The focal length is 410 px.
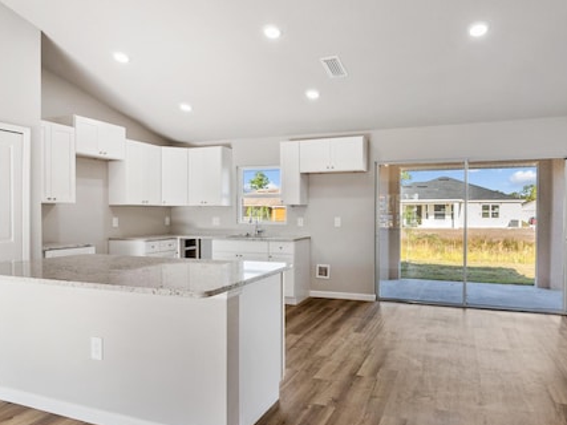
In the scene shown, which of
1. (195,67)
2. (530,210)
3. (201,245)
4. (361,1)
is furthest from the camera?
(201,245)

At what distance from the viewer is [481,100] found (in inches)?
177

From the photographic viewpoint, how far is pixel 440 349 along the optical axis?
356 cm

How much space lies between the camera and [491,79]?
13.3 feet

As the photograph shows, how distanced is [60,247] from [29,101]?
1465mm

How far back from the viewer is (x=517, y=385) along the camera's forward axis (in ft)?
9.13

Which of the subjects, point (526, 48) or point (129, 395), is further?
point (526, 48)

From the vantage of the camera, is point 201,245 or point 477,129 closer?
point 477,129

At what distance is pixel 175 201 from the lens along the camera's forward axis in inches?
242

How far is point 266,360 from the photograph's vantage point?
99.2 inches

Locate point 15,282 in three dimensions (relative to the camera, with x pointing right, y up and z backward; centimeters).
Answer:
(-172, -45, -274)

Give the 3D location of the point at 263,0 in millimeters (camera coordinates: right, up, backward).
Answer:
(-152, 1719, -3342)

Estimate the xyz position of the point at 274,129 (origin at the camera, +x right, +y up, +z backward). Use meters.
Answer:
(-0.12, 1.18, -5.83)

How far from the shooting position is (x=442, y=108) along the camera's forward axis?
15.6 feet

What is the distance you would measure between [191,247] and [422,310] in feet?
11.7

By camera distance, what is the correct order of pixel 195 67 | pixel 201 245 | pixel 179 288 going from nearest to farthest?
pixel 179 288
pixel 195 67
pixel 201 245

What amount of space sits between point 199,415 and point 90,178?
4.16m

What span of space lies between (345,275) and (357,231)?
0.66m

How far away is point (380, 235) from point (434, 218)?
2.53 ft

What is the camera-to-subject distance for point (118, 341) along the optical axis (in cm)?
235

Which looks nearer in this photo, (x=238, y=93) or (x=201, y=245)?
(x=238, y=93)

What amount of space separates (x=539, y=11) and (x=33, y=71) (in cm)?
452

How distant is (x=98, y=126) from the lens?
16.7ft
